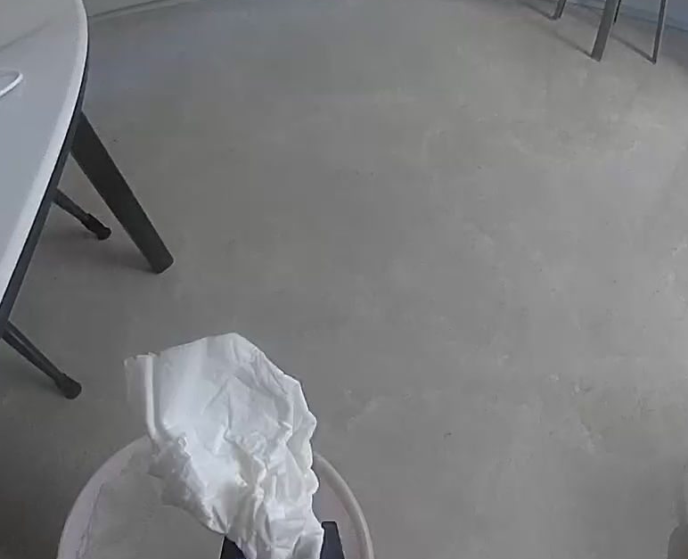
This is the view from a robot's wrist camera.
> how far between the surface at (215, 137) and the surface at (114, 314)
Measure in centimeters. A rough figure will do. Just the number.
58
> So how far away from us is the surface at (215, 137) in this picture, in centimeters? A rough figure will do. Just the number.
144
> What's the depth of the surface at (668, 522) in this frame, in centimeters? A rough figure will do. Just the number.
84
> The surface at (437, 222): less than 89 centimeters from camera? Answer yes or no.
no
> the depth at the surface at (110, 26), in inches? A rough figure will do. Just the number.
76
